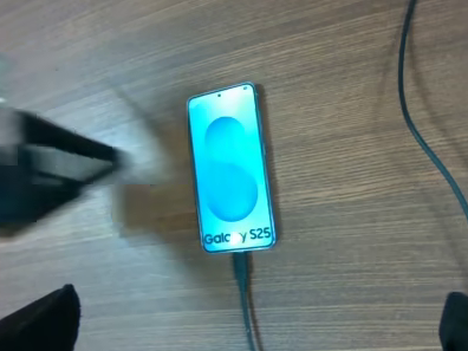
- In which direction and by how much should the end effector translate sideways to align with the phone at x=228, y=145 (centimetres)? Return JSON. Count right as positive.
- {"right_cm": -3.0}
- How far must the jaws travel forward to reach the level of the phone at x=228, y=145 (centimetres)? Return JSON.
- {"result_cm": 25.1}
